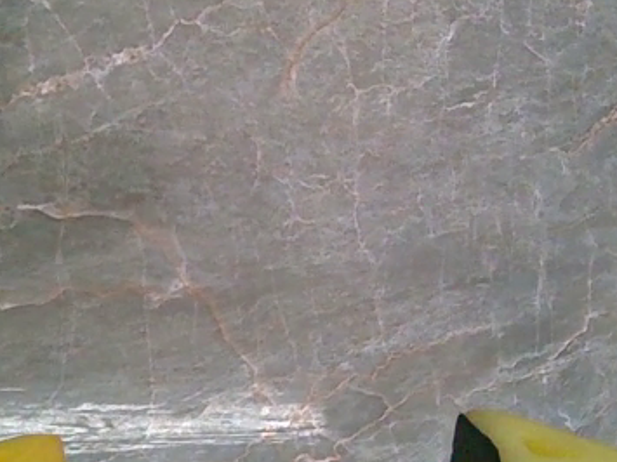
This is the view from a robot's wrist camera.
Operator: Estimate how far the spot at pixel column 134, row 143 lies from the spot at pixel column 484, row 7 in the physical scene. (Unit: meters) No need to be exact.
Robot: 0.10 meters
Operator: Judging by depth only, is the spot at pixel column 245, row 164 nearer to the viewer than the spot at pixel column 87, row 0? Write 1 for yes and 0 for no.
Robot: 0
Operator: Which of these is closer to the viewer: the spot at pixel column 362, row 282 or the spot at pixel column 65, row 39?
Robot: the spot at pixel column 65, row 39
